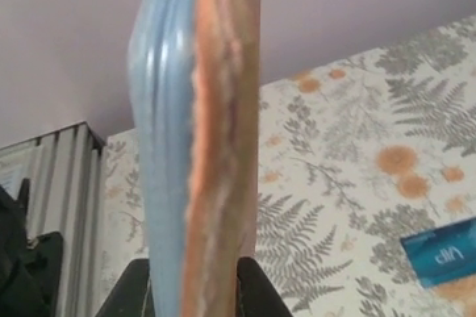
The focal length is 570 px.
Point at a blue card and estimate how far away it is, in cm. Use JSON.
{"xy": [467, 246], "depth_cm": 47.6}
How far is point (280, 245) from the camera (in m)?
0.541
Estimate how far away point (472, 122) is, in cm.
58.3
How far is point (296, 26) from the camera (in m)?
0.765
